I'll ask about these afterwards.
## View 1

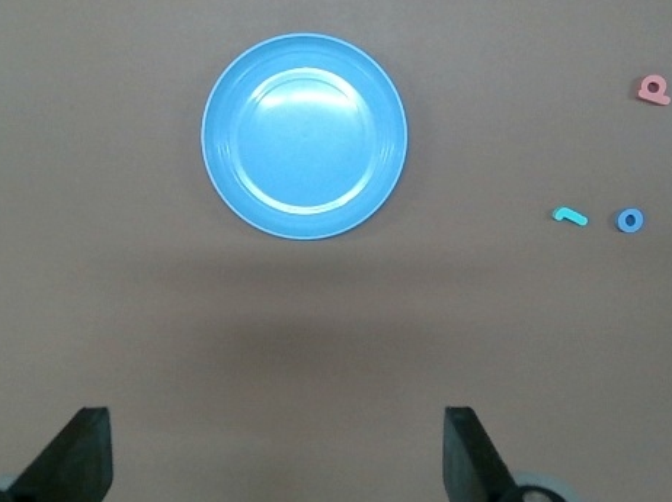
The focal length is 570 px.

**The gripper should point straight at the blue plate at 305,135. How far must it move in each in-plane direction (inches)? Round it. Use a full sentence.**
For the TCP to aim directly at the blue plate at 305,135, the required in-plane correction is 0 inches right and 4 inches up.

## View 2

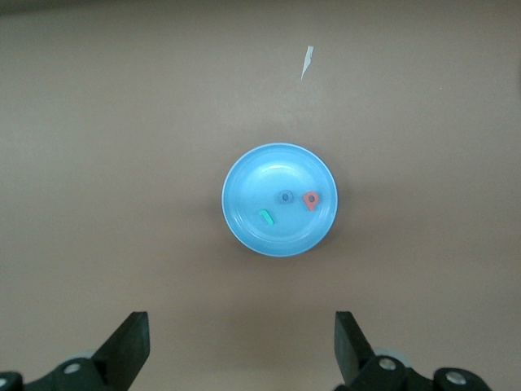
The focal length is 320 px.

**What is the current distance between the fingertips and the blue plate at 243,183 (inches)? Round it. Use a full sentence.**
The distance separating the blue plate at 243,183 from the fingertips is 16 inches.

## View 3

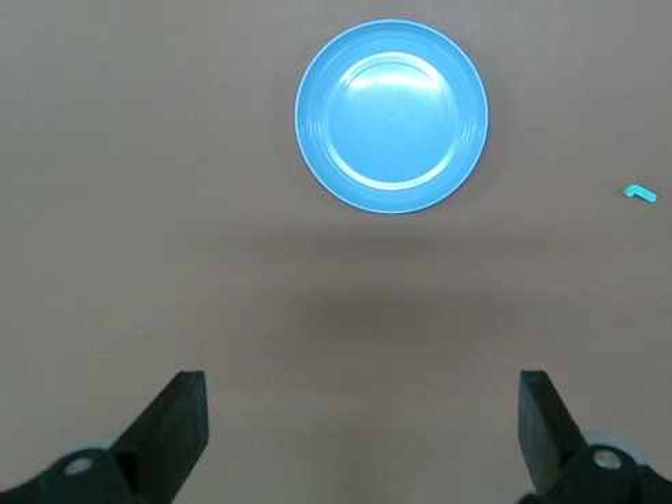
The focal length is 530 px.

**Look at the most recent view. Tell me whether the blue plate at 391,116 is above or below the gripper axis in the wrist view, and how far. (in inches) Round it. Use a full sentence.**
The up/down move of the end effector in its own frame that lines it up with the blue plate at 391,116 is 4 inches up.

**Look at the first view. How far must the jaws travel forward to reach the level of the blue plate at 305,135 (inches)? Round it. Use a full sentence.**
The forward distance from the fingertips along the gripper's pointing direction to the blue plate at 305,135 is 16 inches.

